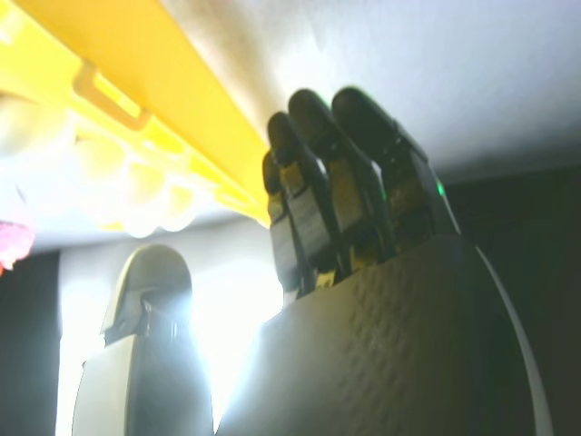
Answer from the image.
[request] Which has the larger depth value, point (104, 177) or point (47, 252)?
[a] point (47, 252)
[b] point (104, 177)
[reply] [a] point (47, 252)
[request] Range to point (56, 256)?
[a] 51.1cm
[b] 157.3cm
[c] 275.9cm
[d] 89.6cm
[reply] [a] 51.1cm
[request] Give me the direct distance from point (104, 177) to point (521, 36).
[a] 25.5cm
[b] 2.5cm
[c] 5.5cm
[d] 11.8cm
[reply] [a] 25.5cm
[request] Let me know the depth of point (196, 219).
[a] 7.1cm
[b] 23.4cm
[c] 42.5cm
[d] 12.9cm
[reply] [c] 42.5cm
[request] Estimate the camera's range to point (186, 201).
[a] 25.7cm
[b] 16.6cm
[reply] [a] 25.7cm
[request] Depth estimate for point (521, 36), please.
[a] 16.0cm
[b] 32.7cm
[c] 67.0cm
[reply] [a] 16.0cm
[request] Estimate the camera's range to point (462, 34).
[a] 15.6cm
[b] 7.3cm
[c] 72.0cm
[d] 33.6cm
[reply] [a] 15.6cm
